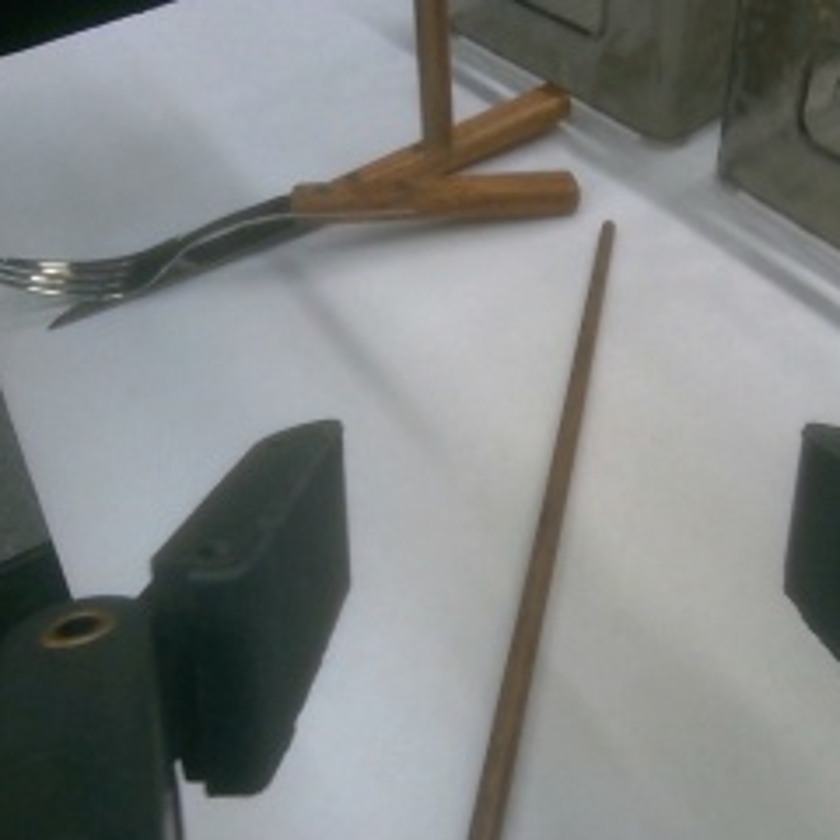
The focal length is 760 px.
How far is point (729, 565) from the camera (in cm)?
18.4
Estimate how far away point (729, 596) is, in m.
0.179
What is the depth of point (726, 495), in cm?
19.5
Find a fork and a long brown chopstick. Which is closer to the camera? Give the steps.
Fork: at (533, 194), depth ≈ 26.2 cm
Long brown chopstick: at (502, 743), depth ≈ 16.2 cm
Depths: 16.2 < 26.2
Answer: long brown chopstick
